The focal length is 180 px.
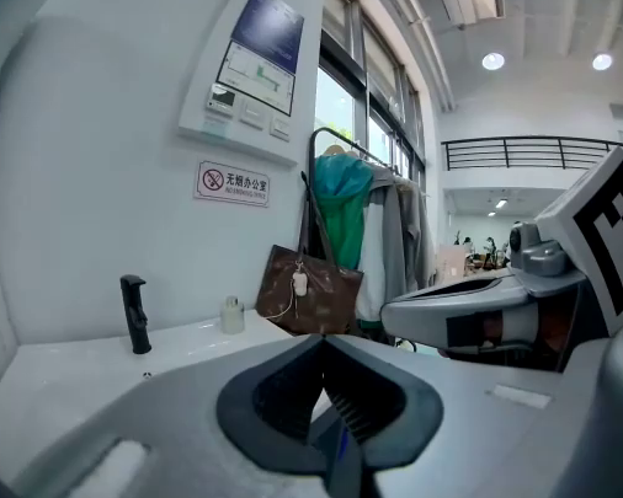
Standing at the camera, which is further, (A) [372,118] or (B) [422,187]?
(B) [422,187]

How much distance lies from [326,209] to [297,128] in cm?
35.1

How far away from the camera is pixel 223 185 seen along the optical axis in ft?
1.725

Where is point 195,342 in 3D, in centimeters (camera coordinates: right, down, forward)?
(-29.5, 23.7, 40.1)

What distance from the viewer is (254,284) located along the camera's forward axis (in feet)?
2.067

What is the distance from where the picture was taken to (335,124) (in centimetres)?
136.3

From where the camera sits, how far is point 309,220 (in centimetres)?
71.4

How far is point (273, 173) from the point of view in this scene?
645 millimetres

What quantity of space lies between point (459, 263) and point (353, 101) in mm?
2764

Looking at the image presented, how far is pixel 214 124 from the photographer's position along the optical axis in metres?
0.434

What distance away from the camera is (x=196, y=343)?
397mm

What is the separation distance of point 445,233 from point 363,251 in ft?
14.243

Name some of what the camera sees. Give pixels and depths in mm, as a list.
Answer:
- bottle (233, 315): 473 mm

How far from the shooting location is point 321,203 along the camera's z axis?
76.2cm

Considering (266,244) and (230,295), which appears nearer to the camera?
(230,295)

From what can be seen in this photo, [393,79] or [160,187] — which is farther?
[393,79]

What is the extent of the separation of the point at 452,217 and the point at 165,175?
634.2cm

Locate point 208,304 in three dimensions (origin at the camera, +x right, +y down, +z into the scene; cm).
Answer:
(-31.6, 17.1, 52.1)
